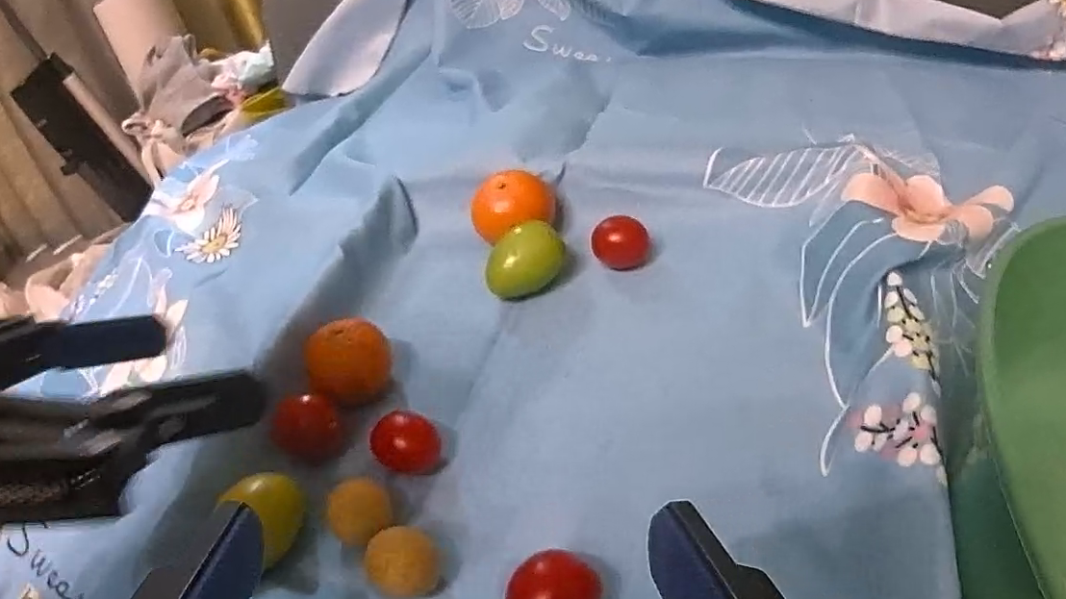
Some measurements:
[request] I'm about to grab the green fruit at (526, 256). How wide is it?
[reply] Roughly 4.3cm.
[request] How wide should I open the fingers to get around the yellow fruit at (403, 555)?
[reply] Roughly 2.6cm.
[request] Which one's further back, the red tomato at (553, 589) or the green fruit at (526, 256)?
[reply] The green fruit.
